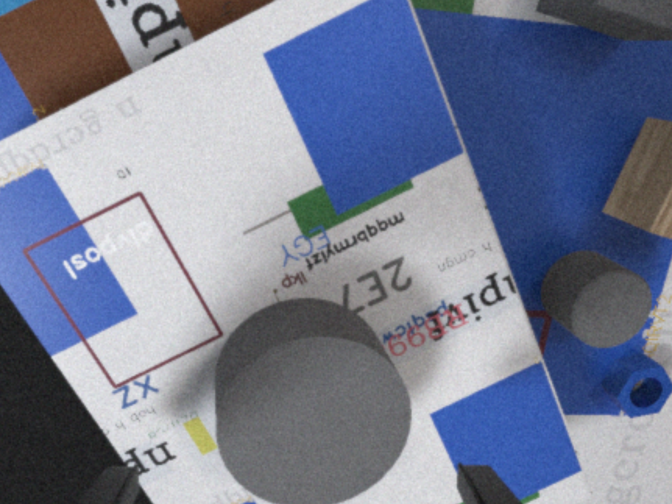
- Report the depth value at the point at (385, 344).
- I'd estimate 18.4 cm.
- whether the point at (41, 173) is farther from the viewer than the nut at (646, 392)
Yes or no?
- No
- Where along the depth axis is the book at (258, 219), counting from the camera?
- Depth: 16.6 cm.
